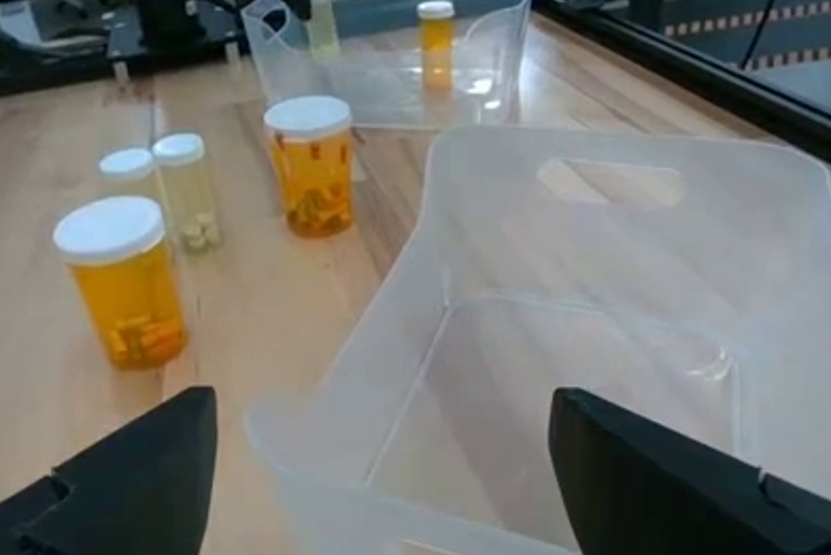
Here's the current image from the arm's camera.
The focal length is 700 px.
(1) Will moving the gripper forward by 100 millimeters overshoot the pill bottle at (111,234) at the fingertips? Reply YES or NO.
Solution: NO
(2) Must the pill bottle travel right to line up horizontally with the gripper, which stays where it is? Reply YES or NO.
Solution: YES
